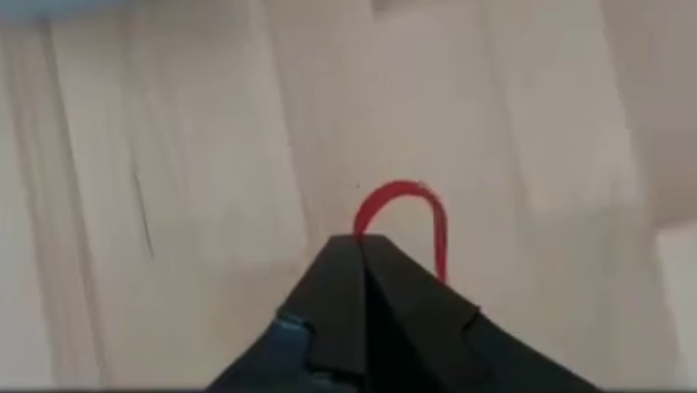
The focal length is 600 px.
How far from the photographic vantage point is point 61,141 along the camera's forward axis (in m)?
0.254

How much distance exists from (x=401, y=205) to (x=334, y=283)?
0.177 m

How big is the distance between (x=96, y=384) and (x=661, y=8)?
0.953 ft

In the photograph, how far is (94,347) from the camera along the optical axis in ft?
0.839

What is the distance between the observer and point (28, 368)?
0.255m

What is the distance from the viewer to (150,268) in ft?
0.840

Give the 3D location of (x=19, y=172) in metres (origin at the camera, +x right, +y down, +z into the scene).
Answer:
(-0.145, -0.010, 0.254)

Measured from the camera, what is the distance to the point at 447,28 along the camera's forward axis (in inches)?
10.18

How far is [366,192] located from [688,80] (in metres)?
0.144

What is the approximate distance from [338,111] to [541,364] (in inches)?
7.94

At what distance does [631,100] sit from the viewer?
0.858ft

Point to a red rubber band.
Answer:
(406, 211)

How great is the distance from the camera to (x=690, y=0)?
0.262 metres

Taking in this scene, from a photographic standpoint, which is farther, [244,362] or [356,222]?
[356,222]

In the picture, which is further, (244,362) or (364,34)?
(364,34)

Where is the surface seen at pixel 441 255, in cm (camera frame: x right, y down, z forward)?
(3.9, 2.5, 26.0)

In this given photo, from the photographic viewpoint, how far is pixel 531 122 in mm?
260
